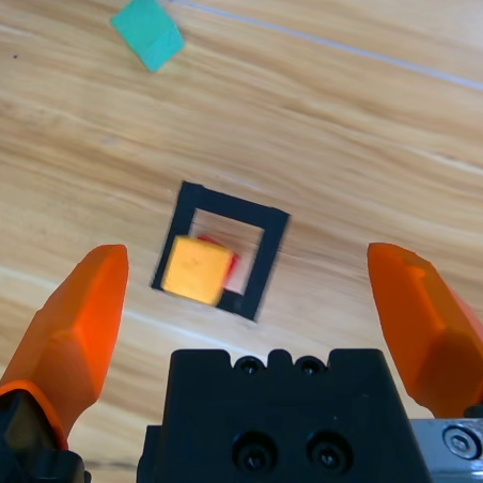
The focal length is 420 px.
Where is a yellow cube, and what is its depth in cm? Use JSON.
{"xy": [198, 270], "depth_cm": 30.2}
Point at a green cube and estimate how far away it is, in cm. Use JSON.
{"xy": [147, 30], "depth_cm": 33.9}
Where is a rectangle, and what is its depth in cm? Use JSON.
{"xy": [219, 250], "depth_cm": 30.2}
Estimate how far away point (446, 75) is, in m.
0.362
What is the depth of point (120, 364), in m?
0.391
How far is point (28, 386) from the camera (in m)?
0.083
